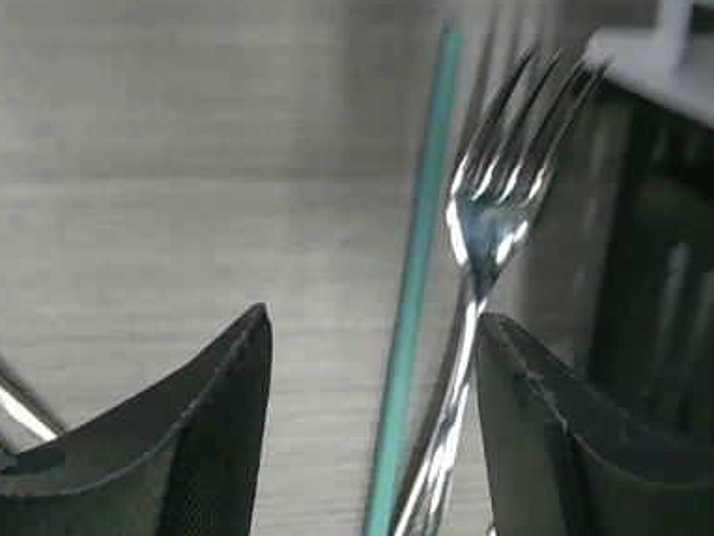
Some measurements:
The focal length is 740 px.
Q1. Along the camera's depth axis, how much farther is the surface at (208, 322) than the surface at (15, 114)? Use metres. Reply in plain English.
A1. It's 0.028 meters farther away.

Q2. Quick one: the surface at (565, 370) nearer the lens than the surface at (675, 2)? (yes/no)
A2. yes

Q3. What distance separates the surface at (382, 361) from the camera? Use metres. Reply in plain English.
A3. The depth is 0.211 meters.

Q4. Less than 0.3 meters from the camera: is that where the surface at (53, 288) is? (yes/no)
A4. yes

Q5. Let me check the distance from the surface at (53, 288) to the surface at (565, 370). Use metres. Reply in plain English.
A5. About 0.136 meters.

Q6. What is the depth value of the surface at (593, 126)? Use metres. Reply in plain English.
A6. That's 0.189 meters.

